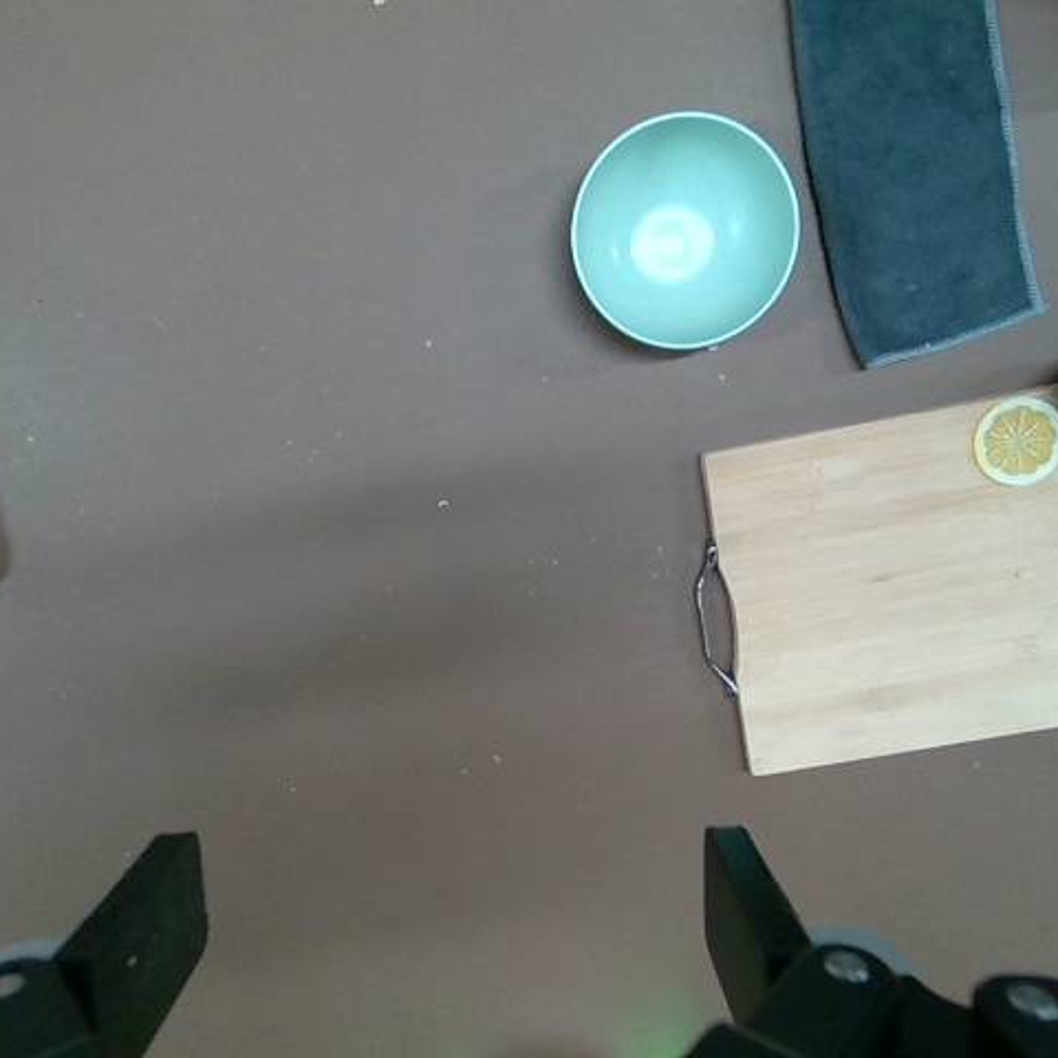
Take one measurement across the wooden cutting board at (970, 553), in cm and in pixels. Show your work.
True size ≈ 23.4 cm
Endpoints: (950, 409), (997, 734)
Size in the image = √((997 - 950)² + (734 - 409)²) = 328 px
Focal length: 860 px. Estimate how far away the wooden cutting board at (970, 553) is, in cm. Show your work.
Depth = focal length · true size / size in the image = 860 · 23.4 / 328 = 61.4 cm
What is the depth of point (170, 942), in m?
0.14
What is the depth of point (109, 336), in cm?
58.1
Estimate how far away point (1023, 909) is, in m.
0.63
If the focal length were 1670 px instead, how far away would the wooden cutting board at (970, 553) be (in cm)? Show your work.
Depth = focal length · true size / size in the image = 1670 · 23.4 / 328 = 119.1 cm
